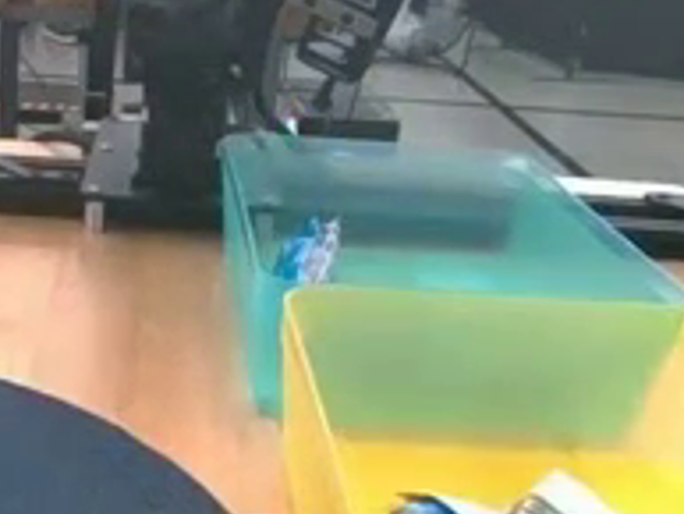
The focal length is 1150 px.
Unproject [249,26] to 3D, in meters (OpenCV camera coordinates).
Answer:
(-0.048, -0.112, 0.580)

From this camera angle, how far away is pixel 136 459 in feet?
1.473

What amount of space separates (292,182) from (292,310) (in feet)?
0.966

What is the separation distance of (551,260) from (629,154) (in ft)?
13.887

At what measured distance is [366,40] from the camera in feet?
1.953

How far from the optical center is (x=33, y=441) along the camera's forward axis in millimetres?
449

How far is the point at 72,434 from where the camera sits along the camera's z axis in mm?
460

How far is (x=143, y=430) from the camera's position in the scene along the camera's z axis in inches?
18.88

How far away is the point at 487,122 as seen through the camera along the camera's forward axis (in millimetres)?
5064

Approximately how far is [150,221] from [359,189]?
0.134 metres

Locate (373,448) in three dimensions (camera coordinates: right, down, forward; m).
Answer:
(0.012, 0.081, 0.487)

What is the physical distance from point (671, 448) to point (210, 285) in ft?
0.873

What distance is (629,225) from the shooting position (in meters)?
0.813

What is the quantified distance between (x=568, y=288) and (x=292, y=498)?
25.3cm

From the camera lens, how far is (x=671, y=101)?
5744mm

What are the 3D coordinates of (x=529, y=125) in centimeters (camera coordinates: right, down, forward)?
(74.3, -52.7, 507.3)

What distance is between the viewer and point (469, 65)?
6.110 metres
